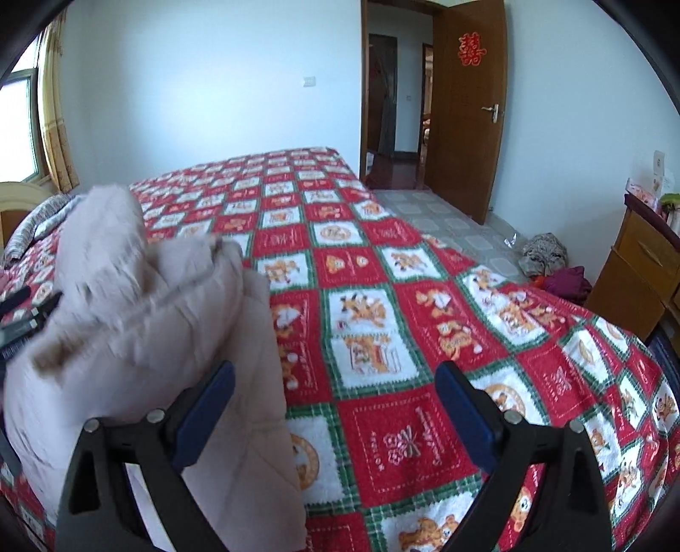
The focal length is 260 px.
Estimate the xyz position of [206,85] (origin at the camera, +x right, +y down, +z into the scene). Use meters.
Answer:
(-0.929, -1.502, 1.296)

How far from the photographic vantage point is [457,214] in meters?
2.04

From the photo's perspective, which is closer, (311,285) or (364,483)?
(364,483)

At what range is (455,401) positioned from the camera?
0.278 ft

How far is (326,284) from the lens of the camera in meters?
0.35

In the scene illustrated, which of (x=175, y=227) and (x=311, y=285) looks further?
(x=175, y=227)

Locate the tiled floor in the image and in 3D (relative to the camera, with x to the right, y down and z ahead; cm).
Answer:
[491,249], at (113.5, -28.8, 160.6)

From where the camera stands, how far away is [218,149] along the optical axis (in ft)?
5.45

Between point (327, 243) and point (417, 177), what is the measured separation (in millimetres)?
3012

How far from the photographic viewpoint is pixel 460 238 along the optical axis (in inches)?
66.91

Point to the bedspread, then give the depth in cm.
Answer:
(425, 323), 29.2 cm

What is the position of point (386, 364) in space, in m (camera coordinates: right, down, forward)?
(0.054, 0.077, 0.253)

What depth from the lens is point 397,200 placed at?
2210mm

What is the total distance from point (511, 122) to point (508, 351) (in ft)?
6.75

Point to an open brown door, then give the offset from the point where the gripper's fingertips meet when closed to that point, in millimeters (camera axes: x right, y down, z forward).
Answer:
(468,111), offset (1134, -1536, 1452)

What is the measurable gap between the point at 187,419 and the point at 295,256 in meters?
0.35

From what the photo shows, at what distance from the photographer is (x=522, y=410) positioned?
176 millimetres

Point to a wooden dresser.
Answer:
[638,272]

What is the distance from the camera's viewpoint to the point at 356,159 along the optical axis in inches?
79.22

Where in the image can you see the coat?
[162, 323]

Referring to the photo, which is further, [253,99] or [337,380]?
[253,99]

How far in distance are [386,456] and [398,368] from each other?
9.3cm
